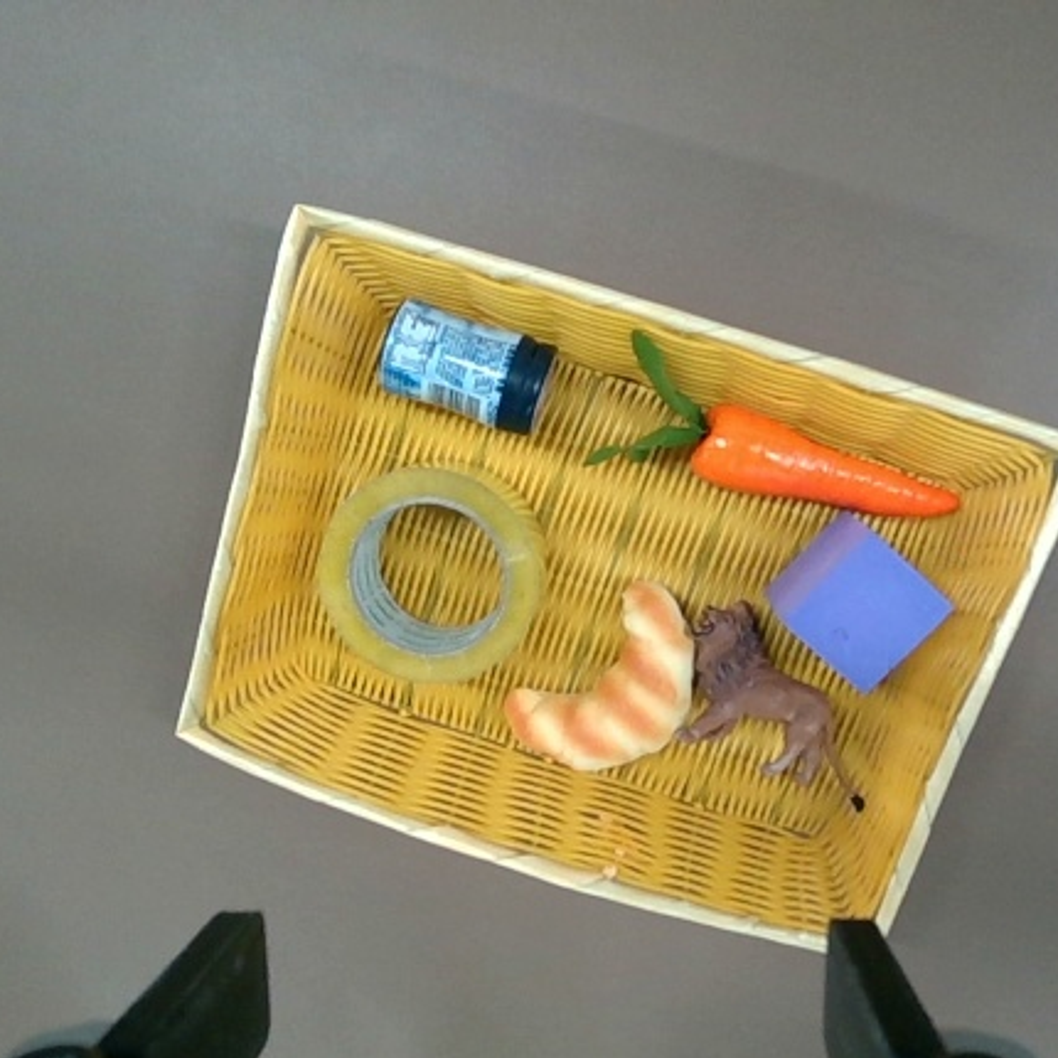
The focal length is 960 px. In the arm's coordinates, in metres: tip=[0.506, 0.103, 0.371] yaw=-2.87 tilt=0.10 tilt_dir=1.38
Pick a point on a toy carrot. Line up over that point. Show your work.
Toy carrot: pixel (746, 453)
Spot straight below the gripper: (622, 564)
Error right in the image ~ 0.063 m
Error up in the image ~ 0.062 m
Image right, in the arm's axes = (cos(yaw), sin(yaw)) = (cos(-2.87), sin(-2.87)) = (-0.963, -0.268)
Image up, in the arm's axes = (-sin(yaw), cos(yaw)) = (0.268, -0.963)
Move = error right * image right + error up * image up = 0.063 * (-0.963, -0.268) + 0.062 * (0.268, -0.963) = (-0.044, -0.077) m
New position = tip + move = (0.506, 0.103) + (-0.044, -0.077) = (0.462, 0.026) m
Length of the move = sqrt((-0.044)**2 + (-0.077)**2) = 0.089 m
Lined up before moving (within 0.02 m)? 0.089 >= 0.02, so no
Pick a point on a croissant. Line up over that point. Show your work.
Croissant: pixel (599, 727)
Spot straight below the gripper: (622, 564)
Error right in the image ~ -0.012 m
Error up in the image ~ -0.082 m
Image right, in the arm's axes = (cos(yaw), sin(yaw)) = (cos(-2.87), sin(-2.87)) = (-0.963, -0.268)
Image up, in the arm's axes = (-sin(yaw), cos(yaw)) = (0.268, -0.963)
Move = error right * image right + error up * image up = -0.012 * (-0.963, -0.268) + (-0.082) * (0.268, -0.963) = (-0.010, 0.082) m
New position = tip + move = (0.506, 0.103) + (-0.010, 0.082) = (0.496, 0.185) m
Length of the move = sqrt((-0.010)**2 + 0.082**2) = 0.083 m
Lined up before moving (within 0.02 m)? 0.083 >= 0.02, so no
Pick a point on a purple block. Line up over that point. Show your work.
Purple block: pixel (850, 596)
Spot straight below the gripper: (622, 564)
Error right in the image ~ 0.112 m
Error up in the image ~ -0.005 m
Image right, in the arm's axes = (cos(yaw), sin(yaw)) = (cos(-2.87), sin(-2.87)) = (-0.963, -0.268)
Image up, in the arm's axes = (-sin(yaw), cos(yaw)) = (0.268, -0.963)
Move = error right * image right + error up * image up = 0.112 * (-0.963, -0.268) + (-0.005) * (0.268, -0.963) = (-0.109, -0.025) m
New position = tip + move = (0.506, 0.103) + (-0.109, -0.025) = (0.397, 0.078) m
Length of the move = sqrt((-0.109)**2 + (-0.025)**2) = 0.112 m
Lined up before moving (within 0.02 m)? 0.112 >= 0.02, so no
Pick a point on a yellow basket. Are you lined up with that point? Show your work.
Yellow basket: pixel (687, 835)
Spot straight below the gripper: (622, 564)
Error right in the image ~ 0.035 m
Error up in the image ~ -0.151 m
Image right, in the arm's axes = (cos(yaw), sin(yaw)) = (cos(-2.87), sin(-2.87)) = (-0.963, -0.268)
Image up, in the arm's axes = (-sin(yaw), cos(yaw)) = (0.268, -0.963)
Move = error right * image right + error up * image up = 0.035 * (-0.963, -0.268) + (-0.151) * (0.268, -0.963) = (-0.074, 0.136) m
New position = tip + move = (0.506, 0.103) + (-0.074, 0.136) = (0.432, 0.239) m
Length of the move = sqrt((-0.074)**2 + 0.136**2) = 0.155 m
Lined up (within 0.02 m)? 0.155 >= 0.02, so no
